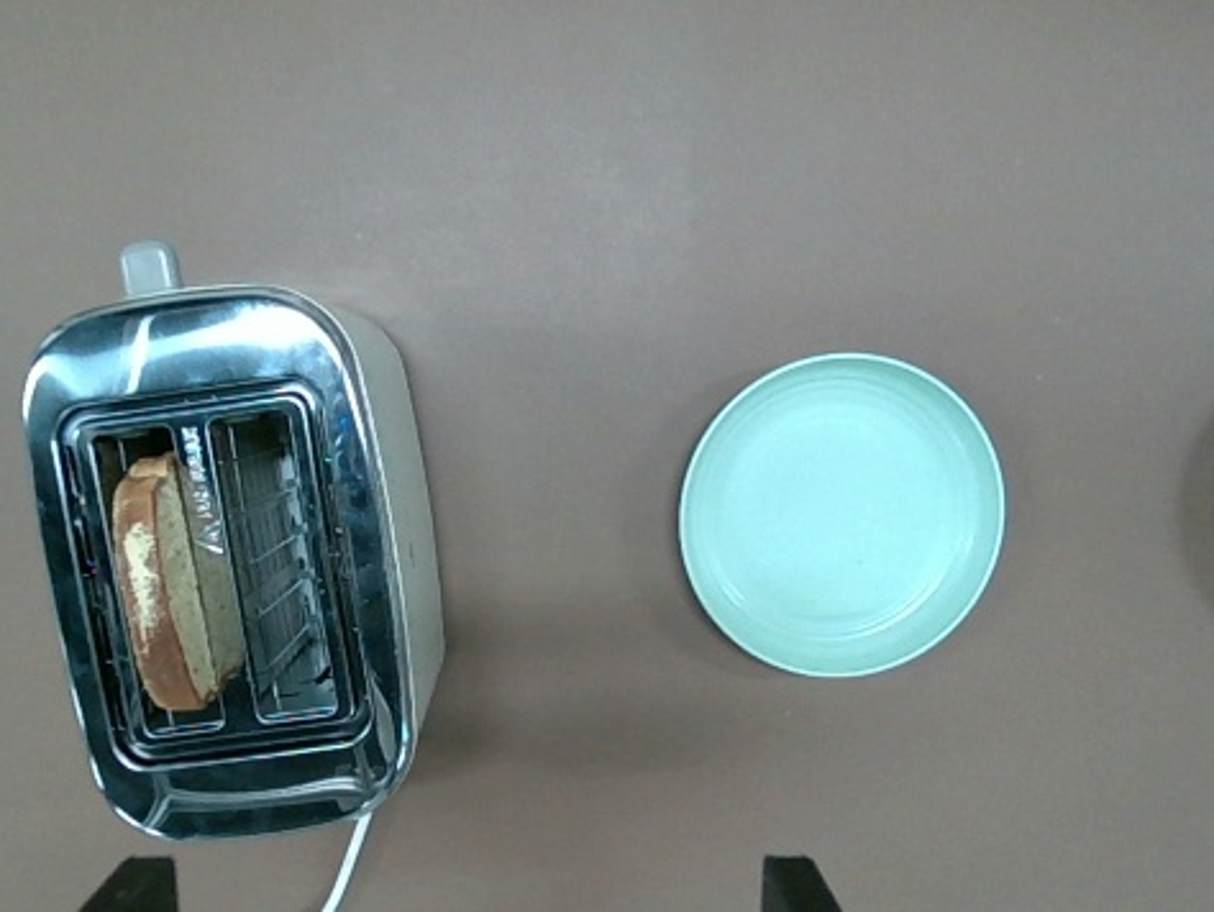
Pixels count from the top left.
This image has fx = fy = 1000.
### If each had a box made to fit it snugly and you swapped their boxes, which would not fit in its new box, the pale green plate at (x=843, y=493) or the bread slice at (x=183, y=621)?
the pale green plate

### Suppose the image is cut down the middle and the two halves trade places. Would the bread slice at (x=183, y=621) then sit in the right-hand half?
yes

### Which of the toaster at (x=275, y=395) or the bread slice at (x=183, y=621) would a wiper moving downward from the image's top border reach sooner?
the toaster

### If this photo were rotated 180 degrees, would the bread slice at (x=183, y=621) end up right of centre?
yes

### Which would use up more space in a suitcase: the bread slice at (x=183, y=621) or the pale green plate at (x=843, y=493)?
the pale green plate

